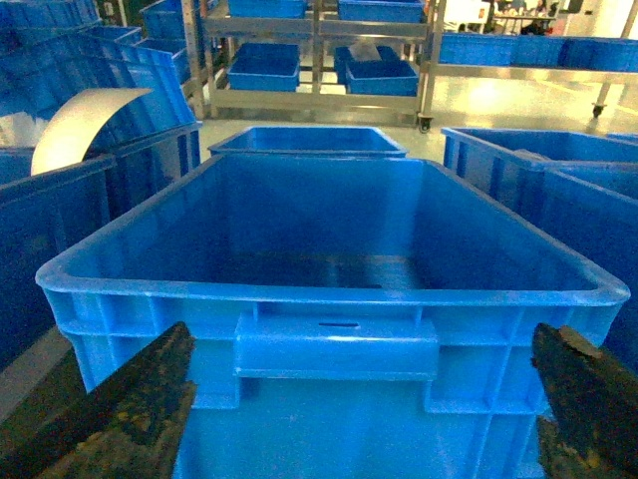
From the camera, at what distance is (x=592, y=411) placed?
76mm

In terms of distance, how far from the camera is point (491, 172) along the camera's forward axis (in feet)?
2.377

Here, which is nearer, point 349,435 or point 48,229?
point 349,435

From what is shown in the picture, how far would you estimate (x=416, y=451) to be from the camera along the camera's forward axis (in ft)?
0.816

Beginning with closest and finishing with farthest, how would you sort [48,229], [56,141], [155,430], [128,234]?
1. [155,430]
2. [128,234]
3. [48,229]
4. [56,141]

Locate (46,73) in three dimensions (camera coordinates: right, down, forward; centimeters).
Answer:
(-39.9, -25.1, 57.0)

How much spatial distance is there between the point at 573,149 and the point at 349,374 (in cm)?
103.1

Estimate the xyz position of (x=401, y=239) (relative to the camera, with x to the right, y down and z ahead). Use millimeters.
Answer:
(113, -16, 619)

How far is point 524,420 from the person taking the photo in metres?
0.236

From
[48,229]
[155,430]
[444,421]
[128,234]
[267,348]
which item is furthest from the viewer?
[48,229]

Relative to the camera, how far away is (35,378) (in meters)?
0.340

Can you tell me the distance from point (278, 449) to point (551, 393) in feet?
0.639

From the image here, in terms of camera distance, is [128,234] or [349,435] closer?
[349,435]

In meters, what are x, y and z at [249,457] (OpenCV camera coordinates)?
(-0.048, 0.129, 0.249)

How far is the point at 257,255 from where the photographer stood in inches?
24.73

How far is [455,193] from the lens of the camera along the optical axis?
45.7cm

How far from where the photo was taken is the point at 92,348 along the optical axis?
220 mm

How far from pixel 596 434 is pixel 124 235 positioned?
0.285 m

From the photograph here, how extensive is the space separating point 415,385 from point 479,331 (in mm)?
48

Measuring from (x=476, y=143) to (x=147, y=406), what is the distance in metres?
0.820

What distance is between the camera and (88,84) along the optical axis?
23.21 inches

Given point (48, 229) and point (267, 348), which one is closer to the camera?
point (267, 348)

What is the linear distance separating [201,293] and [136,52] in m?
0.716
